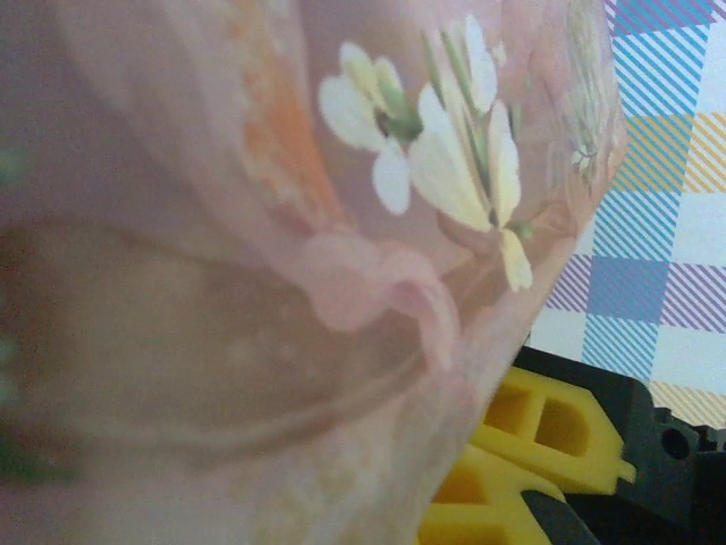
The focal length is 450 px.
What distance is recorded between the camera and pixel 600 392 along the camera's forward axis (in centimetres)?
9.6

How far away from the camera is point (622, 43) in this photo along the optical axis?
49.8 cm

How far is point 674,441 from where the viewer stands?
9.8cm

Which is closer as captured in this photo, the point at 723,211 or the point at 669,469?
the point at 669,469

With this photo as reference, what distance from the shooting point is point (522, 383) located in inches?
3.76

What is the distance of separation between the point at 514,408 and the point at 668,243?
57.4 centimetres

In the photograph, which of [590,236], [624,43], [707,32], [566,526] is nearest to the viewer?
[566,526]

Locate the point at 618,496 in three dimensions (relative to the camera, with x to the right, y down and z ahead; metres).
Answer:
(0.051, 0.043, 0.086)

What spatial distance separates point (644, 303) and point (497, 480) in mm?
631

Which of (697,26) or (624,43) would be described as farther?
(624,43)

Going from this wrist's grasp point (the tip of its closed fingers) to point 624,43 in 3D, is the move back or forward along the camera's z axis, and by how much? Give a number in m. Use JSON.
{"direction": "forward", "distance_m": 0.404}

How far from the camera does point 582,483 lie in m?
0.085

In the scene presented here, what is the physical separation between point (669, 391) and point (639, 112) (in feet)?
1.229

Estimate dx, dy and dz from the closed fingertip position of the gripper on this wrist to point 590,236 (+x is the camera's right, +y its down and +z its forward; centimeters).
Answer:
(31.0, -8.5, 49.6)

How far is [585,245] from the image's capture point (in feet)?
1.954

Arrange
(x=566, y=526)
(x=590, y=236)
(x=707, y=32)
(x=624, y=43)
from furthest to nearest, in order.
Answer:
(x=590, y=236)
(x=624, y=43)
(x=707, y=32)
(x=566, y=526)

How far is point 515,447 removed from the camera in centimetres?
8.7

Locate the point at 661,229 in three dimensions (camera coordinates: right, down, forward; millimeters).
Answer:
(375, -54, 542)

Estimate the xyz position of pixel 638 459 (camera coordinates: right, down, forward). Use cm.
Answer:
(5.8, 3.8, 9.0)

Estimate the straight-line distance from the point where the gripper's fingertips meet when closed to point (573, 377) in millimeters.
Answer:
49

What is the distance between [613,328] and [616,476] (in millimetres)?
611

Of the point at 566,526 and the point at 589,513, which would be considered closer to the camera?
the point at 566,526

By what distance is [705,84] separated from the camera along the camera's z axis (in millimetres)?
473

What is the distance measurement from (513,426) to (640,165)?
22.03 inches

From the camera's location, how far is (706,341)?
560mm

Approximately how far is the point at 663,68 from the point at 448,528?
1.967 ft
